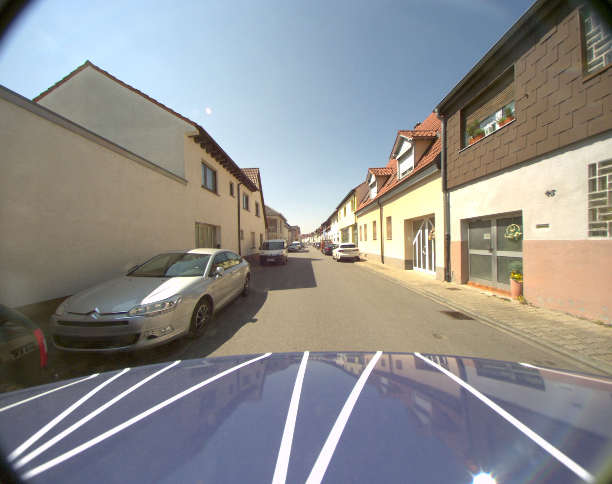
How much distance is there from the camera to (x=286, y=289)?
7.70 m

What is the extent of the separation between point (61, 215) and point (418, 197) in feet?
34.8

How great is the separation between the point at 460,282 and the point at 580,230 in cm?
339

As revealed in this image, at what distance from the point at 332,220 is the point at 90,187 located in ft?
133

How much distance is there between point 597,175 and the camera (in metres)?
3.58

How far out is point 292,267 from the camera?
1379 cm

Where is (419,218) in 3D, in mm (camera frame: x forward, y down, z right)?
(9036, -1067, 4709)

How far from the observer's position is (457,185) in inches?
263

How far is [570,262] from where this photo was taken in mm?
3891

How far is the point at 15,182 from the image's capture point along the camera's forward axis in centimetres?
340

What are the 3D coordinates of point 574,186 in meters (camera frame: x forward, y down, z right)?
(3.83, -1.03, 4.76)

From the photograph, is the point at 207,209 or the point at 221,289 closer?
the point at 221,289

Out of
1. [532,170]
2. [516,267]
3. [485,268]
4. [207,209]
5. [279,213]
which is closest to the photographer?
[532,170]

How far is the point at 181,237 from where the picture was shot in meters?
7.65

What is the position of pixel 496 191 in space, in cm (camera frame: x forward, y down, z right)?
(542, -133, 476)

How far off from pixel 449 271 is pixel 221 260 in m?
7.20

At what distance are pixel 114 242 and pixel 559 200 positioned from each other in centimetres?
944

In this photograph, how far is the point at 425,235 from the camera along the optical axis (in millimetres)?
9523

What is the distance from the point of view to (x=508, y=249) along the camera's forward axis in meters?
5.40

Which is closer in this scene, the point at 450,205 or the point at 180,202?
the point at 450,205

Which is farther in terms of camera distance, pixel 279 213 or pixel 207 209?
pixel 279 213

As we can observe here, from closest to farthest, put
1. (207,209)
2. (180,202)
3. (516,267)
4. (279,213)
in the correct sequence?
(516,267)
(180,202)
(207,209)
(279,213)

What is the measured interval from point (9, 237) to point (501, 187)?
9.64 meters
